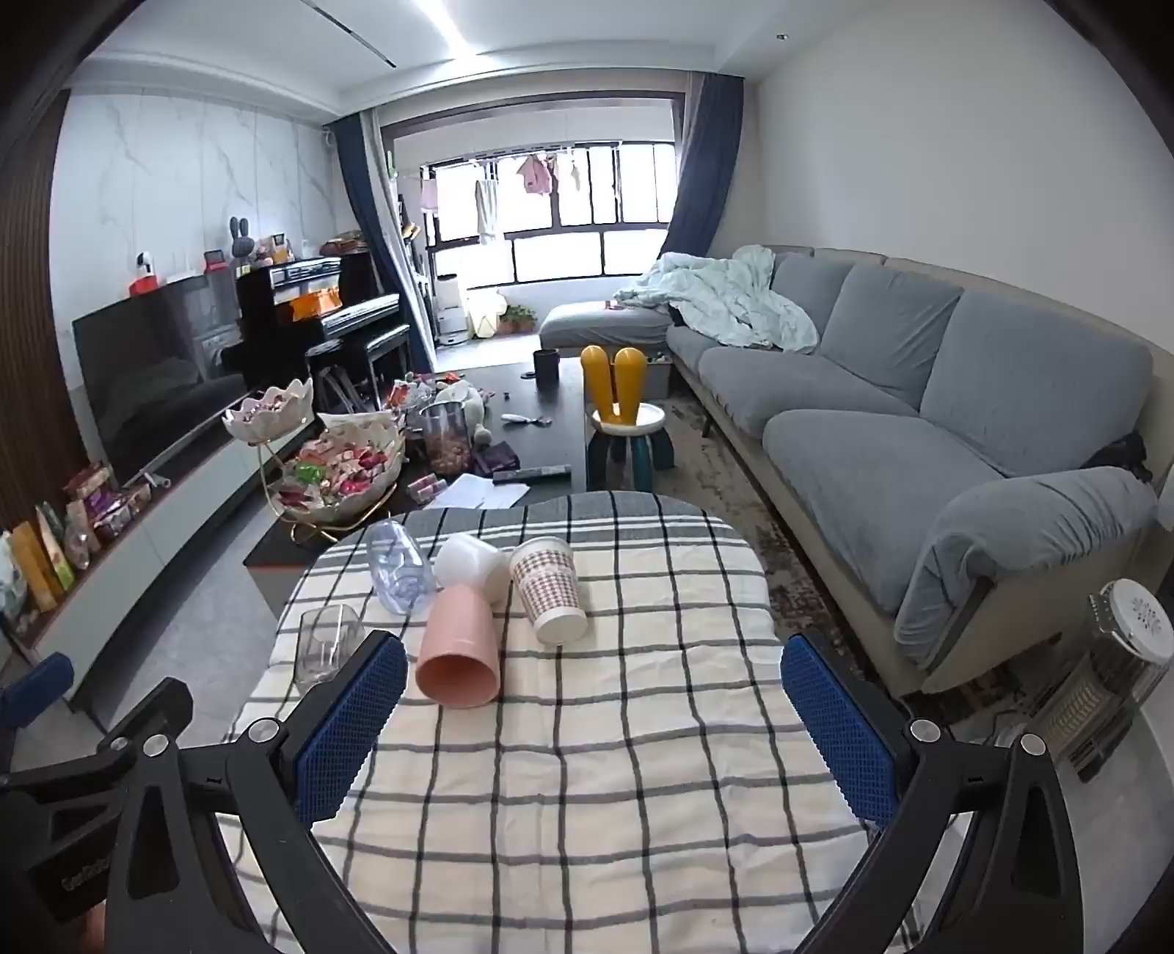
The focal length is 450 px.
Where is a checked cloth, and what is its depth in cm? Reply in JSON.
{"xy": [642, 793], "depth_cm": 28.4}
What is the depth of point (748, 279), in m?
2.15
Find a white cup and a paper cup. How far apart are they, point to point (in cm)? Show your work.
White cup: at (470, 561), depth ~ 44.1 cm
Paper cup: at (544, 577), depth ~ 41.3 cm
Difference across the image ~ 7.8 cm
Depth difference = 44.1 - 41.3 = 2.8 cm
Distance = sqrt(difference across the image**2 + depth difference**2) = sqrt(7.8**2 + 2.8**2) = 8.3 cm
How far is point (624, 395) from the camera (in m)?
1.39
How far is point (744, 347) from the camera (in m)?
1.64
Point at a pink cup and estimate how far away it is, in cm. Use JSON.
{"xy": [458, 667], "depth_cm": 37.1}
